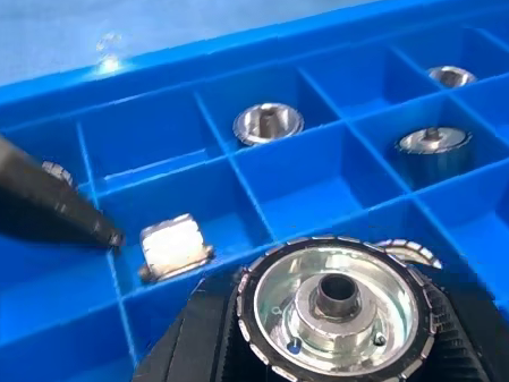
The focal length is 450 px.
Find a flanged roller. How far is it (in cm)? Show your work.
Pixel: (337, 315)
Edges: (245, 341), (432, 341)
Size in the image = 432 - 245 = 187 px
True size ≈ 3.1 cm
Distance = focal length × true size / size in the image = 450 × 3.1 / 187 = 7.5 cm
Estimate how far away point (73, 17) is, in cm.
37.5
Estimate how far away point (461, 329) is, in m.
0.070
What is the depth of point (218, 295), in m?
0.081
